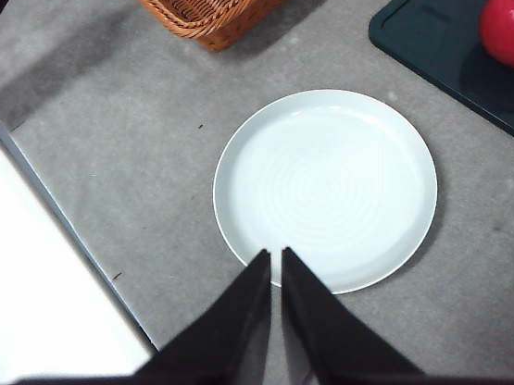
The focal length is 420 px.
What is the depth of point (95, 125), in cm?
44.5
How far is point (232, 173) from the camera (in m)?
0.38
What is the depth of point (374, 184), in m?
0.36
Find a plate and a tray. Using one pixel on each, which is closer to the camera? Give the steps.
Plate: pixel (324, 187), depth ≈ 36.4 cm
Tray: pixel (443, 38), depth ≈ 40.8 cm
Compare the depths: 36.4 < 40.8
Closer: plate
